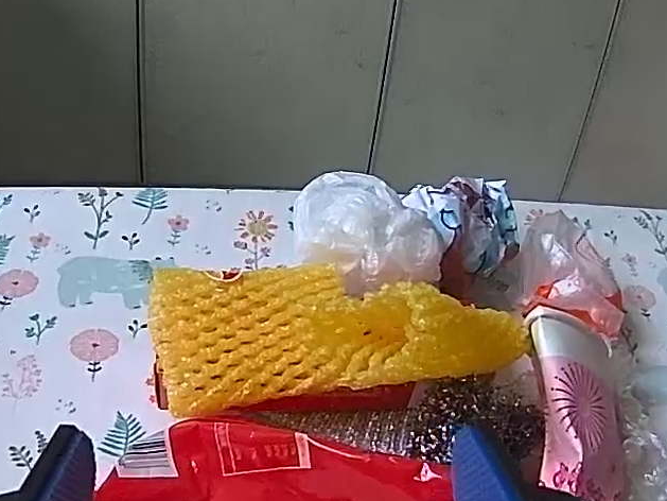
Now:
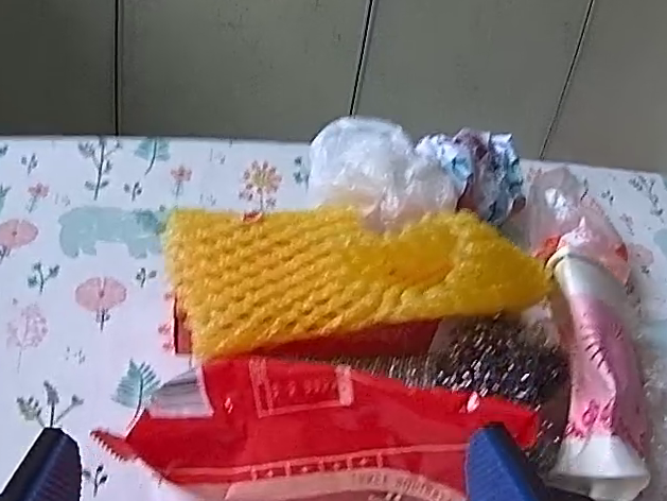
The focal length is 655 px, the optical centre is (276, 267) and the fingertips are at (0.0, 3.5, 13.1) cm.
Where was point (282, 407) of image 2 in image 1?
[244, 469]
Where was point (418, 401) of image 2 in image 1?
[374, 468]
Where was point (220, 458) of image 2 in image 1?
out of view
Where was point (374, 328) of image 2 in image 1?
[344, 390]
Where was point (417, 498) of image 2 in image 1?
out of view
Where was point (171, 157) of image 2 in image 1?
[168, 206]
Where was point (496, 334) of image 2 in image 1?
[461, 399]
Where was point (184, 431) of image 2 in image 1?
[150, 491]
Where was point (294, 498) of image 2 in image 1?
out of view
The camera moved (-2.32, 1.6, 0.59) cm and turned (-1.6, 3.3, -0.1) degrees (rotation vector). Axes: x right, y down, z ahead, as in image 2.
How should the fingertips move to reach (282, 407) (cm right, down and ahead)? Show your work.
Same point in image 1: (244, 469)
Lens distortion: small
Corrected for the turn = (244, 469) rotated by (1.6, -3.3, 0.1) degrees = (206, 450)
Shift in x = 206 − 282 = -76 px
Pixels from centre = 206 − 276 = -70 px
Depth = (focal length × move right − pixels from centre × move ahead) / shift = (655 × (-2.32) − (-70) × 0.59) / (-76) = (-1519.6 − (-41.3)) / (-76) = -1478.3 / (-76) = 19.5 cm
Right of the camera = (x − centre x) × depth / focal length = (282 − 276) × 19.5 / 655 = 0.2 cm
Down from the camera = (y − centre y) × depth / focal length = (407 − 267) × 19.5 / 655 = 4.2 cm
Offset = (right, down, depth) − fingertips = (0.2, 4.2, 19.5) − (0.0, 3.5, 13.1) = (0.2, 0.7, 6.4) cm
Between the fingers? no
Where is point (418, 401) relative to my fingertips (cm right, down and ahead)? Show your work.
Same point in image 1: (374, 468)
Lens distortion: small
Corrected for the turn = (374, 468) rotated by (1.6, -3.3, 0.1) degrees = (335, 447)
Shift in x = 335 − 418 = -83 px
Pixels from centre = 335 − 276 = 59 px
Depth = (focal length × move right − pixels from centre × move ahead) / shift = (655 × (-2.32) − 59 × 0.59) / (-83) = (-1519.6 − 34.81) / (-83) = -1554.41 / (-83) = 18.7 cm
Right of the camera ≈ 4.2 cm
Down from the camera ≈ 3.9 cm
Offset = (right, down, depth) − fingertips = (4.2, 3.9, 18.7) − (0.0, 3.5, 13.1) = (4.2, 0.4, 5.6) cm
Between the fingers? no
